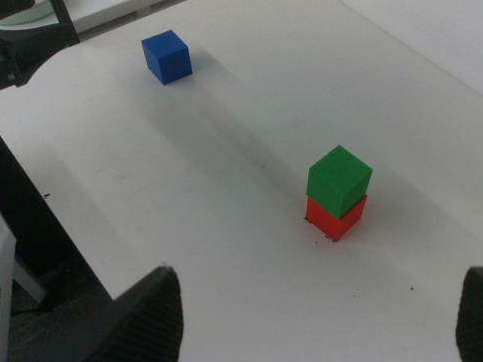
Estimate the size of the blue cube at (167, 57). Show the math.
True span: about 6.7 cm
Edges: (159, 35), (176, 80)
Apparent span = sqrt((176 - 159)^2 + (80 - 35)^2) = 48 px
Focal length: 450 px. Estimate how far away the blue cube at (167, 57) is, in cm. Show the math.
Distance from the camera = focal length * true span / apparent span = 450 * 6.7 / 48 = 62.8 cm
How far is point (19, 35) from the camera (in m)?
0.417
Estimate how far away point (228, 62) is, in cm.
71.5
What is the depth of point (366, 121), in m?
0.660
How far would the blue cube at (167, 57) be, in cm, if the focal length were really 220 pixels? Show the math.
Distance from the camera = focal length * true span / apparent span = 220 * 6.7 / 48 = 30.7 cm
